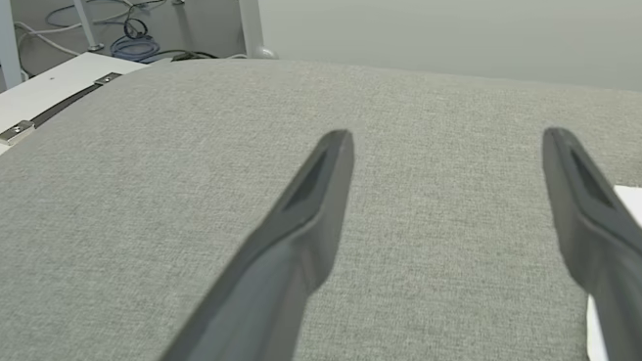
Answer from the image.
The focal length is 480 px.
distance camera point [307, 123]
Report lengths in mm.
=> Somewhere near 356 millimeters.
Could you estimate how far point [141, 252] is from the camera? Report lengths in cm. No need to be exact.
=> Looks like 28 centimeters.
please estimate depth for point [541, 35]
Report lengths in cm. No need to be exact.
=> It's about 58 centimeters away.
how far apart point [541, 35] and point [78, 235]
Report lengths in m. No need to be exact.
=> Looks like 0.55 meters.
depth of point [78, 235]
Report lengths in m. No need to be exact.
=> It's 0.30 meters away.
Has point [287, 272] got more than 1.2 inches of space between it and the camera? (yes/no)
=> yes
